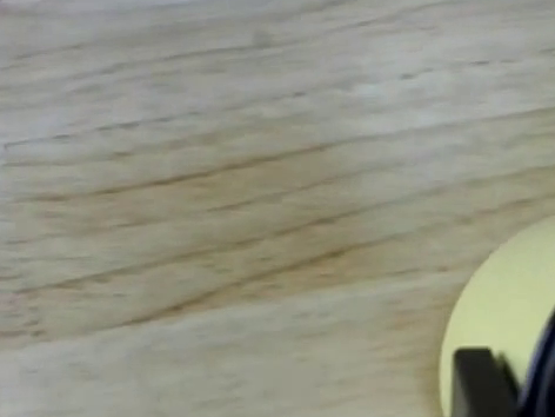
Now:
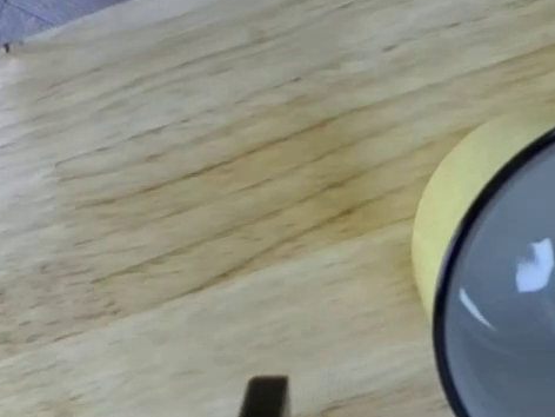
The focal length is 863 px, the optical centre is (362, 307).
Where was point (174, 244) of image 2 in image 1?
[125, 261]
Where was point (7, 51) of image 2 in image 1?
out of view
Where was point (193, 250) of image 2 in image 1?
[146, 271]
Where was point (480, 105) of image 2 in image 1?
[501, 155]
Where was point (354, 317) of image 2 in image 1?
[324, 382]
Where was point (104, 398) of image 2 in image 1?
out of view
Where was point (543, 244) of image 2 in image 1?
out of view
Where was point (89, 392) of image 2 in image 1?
out of view
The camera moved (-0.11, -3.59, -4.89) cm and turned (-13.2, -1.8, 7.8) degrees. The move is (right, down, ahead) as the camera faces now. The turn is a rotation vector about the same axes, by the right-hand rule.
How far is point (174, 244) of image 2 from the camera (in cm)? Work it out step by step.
Same point in image 1: (125, 261)
Lens distortion: small
With the camera's turn undone = (125, 261) rotated by (13.2, 1.8, -7.8) degrees = (128, 90)
Parallax in y = 90 - 244 = -154 px
Pixels from centre = 90 - 307 = -217 px
Depth = (focal length * move down - pixels from centre * move ahead) / parallax = (863 * (-3.59) - (-217) * (-4.89)) / (-154) = (-3098.17 - 1061.13) / (-154) = -4159.3 / (-154) = 27.0 cm
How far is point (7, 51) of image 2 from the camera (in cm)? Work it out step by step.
Same point in image 1: out of view, so can't triangulate
Estimated depth ≈ 25.0 cm
